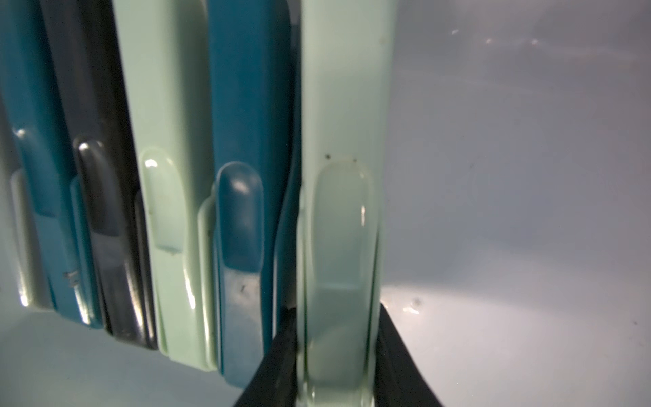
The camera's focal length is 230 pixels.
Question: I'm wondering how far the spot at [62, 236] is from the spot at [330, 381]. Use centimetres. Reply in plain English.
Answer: approx 11.5 cm

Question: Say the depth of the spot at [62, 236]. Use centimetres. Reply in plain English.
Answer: 9.0 cm.

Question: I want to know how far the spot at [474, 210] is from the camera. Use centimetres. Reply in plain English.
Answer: The spot at [474, 210] sits about 9.2 cm away.

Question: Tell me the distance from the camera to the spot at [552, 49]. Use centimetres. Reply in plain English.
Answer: 7.5 cm or so.

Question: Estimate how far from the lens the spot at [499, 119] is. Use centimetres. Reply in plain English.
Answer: Around 8.3 cm.

